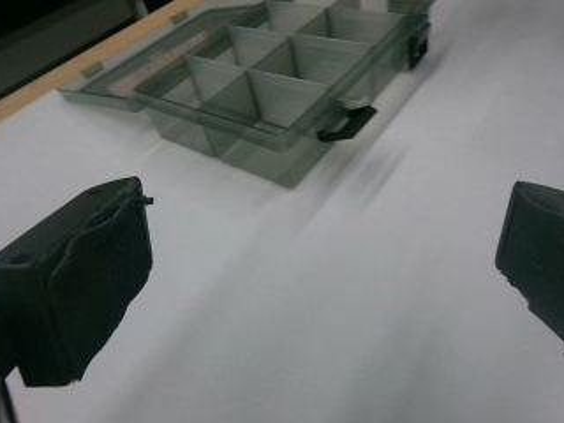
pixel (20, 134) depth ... 33.2 cm
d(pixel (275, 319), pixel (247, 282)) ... 2.6 cm
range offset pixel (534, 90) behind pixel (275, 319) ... 7.3 cm
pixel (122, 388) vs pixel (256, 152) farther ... pixel (256, 152)
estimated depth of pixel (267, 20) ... 33.0 cm
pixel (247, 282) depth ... 19.2 cm
